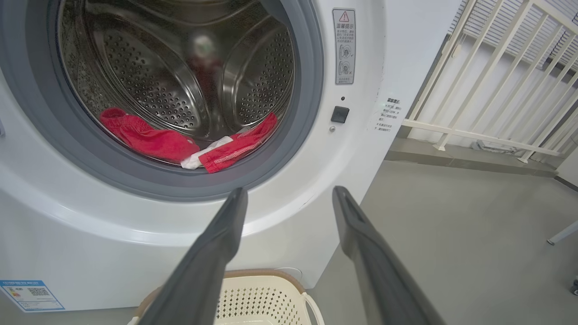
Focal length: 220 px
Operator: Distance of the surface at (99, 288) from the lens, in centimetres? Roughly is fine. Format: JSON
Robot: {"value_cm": 37}
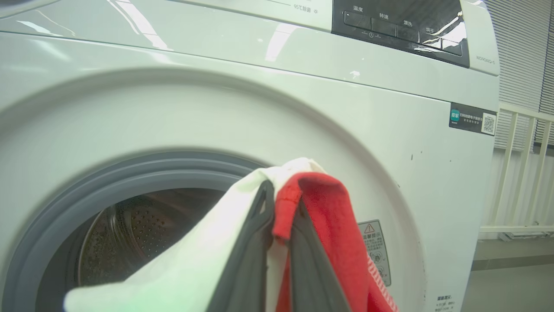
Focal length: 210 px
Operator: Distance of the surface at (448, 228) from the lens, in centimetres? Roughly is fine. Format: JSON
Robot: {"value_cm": 21}
